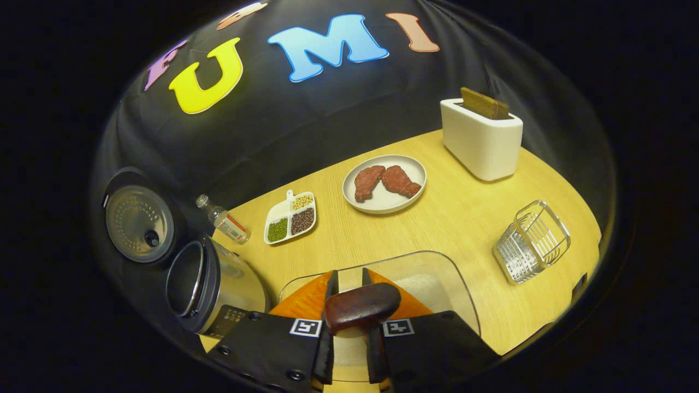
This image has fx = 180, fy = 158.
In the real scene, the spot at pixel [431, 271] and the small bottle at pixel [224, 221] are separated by 0.489m, point to point.
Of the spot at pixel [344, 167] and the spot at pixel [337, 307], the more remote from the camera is the spot at pixel [344, 167].
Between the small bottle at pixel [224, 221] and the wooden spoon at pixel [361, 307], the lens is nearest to the wooden spoon.
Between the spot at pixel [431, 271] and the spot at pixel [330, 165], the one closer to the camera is the spot at pixel [431, 271].
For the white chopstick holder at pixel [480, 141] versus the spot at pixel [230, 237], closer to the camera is the white chopstick holder at pixel [480, 141].
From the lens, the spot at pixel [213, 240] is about 0.237m away.
